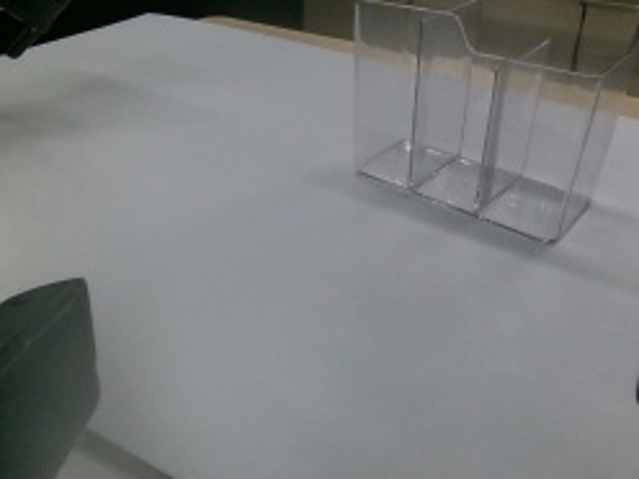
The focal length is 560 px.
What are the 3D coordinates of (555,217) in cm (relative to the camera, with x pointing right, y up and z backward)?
(11.3, 1.0, -26.9)

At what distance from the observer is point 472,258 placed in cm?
27.2

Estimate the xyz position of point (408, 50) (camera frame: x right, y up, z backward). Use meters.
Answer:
(0.044, 0.093, -0.279)

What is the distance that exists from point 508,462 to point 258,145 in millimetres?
261

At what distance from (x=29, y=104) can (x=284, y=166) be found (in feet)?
0.794

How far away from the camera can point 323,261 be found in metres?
0.272

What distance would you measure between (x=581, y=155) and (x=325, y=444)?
0.167 meters

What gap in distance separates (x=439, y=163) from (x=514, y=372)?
0.410 ft

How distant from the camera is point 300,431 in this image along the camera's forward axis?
0.193 m

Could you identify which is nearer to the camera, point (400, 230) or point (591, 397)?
point (591, 397)

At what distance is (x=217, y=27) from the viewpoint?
0.621m

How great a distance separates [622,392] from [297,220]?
6.75 inches

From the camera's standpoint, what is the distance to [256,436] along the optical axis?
192 millimetres

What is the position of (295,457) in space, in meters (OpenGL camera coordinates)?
(-0.008, -0.073, -0.185)

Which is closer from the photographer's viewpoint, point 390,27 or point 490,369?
point 490,369

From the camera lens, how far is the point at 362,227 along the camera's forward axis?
0.295 m

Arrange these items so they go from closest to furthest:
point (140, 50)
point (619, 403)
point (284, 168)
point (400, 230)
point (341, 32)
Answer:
point (619, 403), point (400, 230), point (284, 168), point (140, 50), point (341, 32)

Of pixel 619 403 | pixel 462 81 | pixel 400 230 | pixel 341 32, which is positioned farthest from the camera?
pixel 341 32

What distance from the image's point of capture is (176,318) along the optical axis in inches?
9.53

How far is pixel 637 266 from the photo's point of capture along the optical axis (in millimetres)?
263

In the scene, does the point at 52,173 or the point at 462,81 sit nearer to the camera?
the point at 462,81

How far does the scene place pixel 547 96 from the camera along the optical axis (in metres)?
0.243

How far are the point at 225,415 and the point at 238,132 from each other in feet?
0.796
